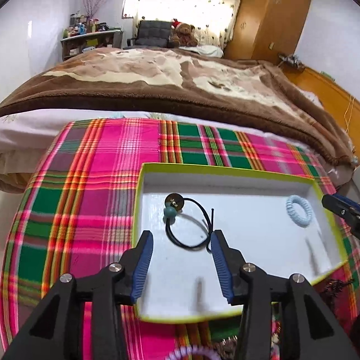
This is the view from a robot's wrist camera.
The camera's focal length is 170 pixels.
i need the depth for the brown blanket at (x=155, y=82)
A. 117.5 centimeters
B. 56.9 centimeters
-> B.
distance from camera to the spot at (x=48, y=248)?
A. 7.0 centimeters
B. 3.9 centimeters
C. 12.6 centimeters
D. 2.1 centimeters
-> C.
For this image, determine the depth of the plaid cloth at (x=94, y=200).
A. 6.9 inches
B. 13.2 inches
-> A.
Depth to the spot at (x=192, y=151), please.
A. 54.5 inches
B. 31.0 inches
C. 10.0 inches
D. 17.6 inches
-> C.
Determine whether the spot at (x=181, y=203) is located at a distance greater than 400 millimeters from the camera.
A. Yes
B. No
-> B.
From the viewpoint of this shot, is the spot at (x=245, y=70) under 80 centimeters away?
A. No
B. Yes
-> A.
